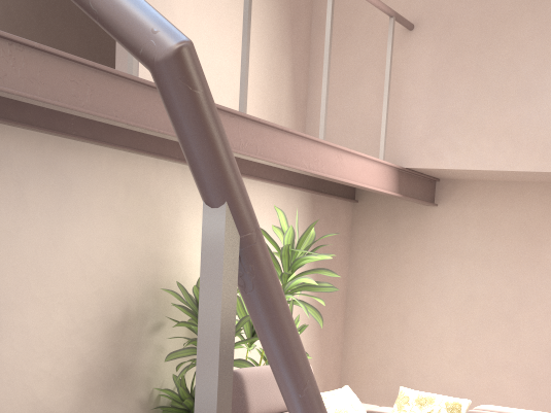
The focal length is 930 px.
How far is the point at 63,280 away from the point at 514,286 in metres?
3.56

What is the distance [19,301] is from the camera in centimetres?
471

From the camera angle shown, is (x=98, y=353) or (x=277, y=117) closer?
(x=98, y=353)

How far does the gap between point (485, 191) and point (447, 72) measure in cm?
100

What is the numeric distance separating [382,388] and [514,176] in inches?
79.6

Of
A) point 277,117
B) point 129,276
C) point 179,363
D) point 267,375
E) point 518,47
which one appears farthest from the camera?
point 277,117

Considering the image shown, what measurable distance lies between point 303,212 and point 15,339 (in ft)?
9.46

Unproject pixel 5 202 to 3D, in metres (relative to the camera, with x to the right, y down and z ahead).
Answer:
(-1.25, 0.00, 4.66)

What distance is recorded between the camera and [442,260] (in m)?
7.36

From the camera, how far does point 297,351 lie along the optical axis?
1.17 meters

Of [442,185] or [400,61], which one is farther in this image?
[442,185]

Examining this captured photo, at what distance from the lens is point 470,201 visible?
7.29 m

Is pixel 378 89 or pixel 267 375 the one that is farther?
pixel 378 89

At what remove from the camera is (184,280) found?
19.2 ft

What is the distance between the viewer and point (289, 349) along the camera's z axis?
45.9 inches

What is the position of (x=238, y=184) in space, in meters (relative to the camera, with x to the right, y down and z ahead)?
(-0.04, -0.02, 1.05)

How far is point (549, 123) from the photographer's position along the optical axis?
20.8 feet

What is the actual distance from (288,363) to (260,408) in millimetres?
3728

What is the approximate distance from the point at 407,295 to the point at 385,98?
1676mm

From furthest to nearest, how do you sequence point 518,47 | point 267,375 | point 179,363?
point 518,47 → point 179,363 → point 267,375

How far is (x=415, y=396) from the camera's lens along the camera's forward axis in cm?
576

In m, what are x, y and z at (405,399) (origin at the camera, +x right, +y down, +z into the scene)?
(0.81, 1.19, 5.78)

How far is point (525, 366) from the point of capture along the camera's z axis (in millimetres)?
6930
